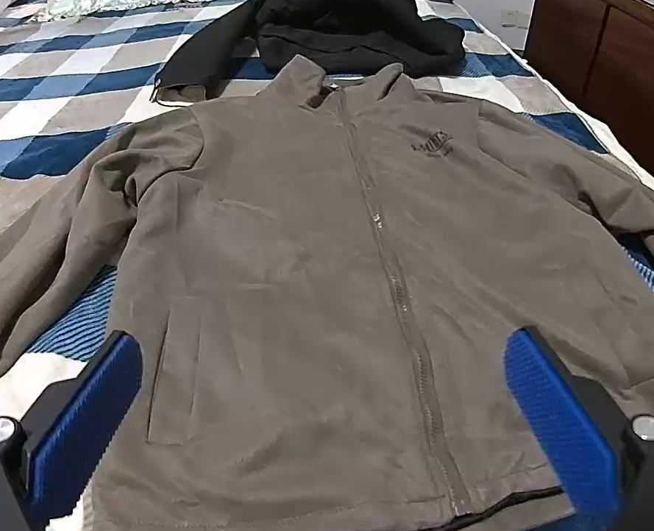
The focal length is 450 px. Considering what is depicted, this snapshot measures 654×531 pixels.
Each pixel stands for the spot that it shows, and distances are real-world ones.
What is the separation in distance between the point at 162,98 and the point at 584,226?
2.355 feet

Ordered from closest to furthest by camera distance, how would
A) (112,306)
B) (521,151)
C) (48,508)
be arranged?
(48,508), (112,306), (521,151)

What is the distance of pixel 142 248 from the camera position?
42.9 centimetres

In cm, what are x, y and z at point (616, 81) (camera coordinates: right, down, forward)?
(75.7, -45.4, 93.2)

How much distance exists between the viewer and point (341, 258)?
0.449 meters

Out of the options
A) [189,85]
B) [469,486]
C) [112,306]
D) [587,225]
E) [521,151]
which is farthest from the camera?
[189,85]

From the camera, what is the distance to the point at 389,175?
1.791 ft

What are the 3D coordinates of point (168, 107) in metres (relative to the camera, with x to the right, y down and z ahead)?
(-0.284, -0.277, 0.742)

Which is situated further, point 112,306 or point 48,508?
point 112,306

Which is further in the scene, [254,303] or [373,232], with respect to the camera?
[373,232]

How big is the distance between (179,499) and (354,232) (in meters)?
0.311

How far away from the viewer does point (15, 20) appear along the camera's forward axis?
117.3cm

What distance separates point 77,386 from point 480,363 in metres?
0.329

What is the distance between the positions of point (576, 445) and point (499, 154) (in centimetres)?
56.2

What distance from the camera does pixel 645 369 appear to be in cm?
31.6

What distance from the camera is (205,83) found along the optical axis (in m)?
0.728

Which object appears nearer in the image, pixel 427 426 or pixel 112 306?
pixel 427 426

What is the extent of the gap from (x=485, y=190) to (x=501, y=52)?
2.183ft

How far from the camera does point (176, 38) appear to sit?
3.300 feet

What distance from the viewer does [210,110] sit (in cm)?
64.8

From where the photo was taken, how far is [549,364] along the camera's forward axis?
0.313ft

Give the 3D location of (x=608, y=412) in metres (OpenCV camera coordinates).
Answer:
(0.058, 0.032, 0.077)

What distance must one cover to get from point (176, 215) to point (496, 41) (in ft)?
3.259
